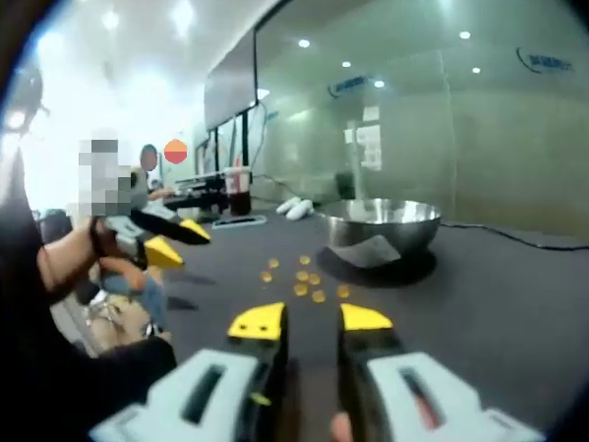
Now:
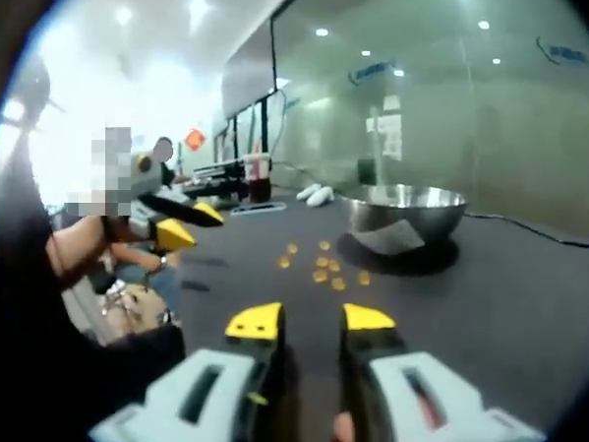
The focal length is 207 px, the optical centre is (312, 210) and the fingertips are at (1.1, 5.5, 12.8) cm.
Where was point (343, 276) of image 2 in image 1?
[323, 289]
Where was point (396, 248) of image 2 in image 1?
[373, 262]
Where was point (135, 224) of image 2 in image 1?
[123, 242]
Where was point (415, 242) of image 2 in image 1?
[391, 256]
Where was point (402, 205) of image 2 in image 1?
[379, 220]
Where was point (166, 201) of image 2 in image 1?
[153, 217]
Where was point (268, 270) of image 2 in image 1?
[251, 284]
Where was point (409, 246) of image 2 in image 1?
[385, 260]
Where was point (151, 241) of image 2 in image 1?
[138, 259]
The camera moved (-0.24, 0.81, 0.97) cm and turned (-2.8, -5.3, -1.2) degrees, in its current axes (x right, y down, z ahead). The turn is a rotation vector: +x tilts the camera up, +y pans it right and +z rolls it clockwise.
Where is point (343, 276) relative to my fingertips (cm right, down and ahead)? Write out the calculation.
Match in image 1: (323, 289)
Lens distortion: small
Corrected for the turn = (323, 289) rotated by (2.8, 5.3, 1.2) degrees = (340, 279)
Parallax in x = 340 - 343 = -3 px, too small to triangulate
Estimated depth: about 24.5 cm
Right of the camera: about 3.9 cm
Down from the camera: about 8.1 cm
Offset = (right, down, depth) - fingertips = (3.9, 8.1, 24.5) - (1.1, 5.5, 12.8) = (2.8, 2.6, 11.7) cm
If I closed now, would that point be between the fingertips? no
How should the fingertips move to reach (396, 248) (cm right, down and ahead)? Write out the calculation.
Match in image 1: (373, 262)
Lens distortion: small
Corrected for the turn = (373, 262) rotated by (2.8, 5.3, 1.2) degrees = (393, 254)
Parallax in y = 254 - 248 = 6 px, too small to triangulate
Estimated depth: about 23.5 cm
Right of the camera: about 10.3 cm
Down from the camera: about 4.6 cm
Offset = (right, down, depth) - fingertips = (10.3, 4.6, 23.5) - (1.1, 5.5, 12.8) = (9.2, -0.9, 10.7) cm
If I closed now, would that point be between the fingertips? no
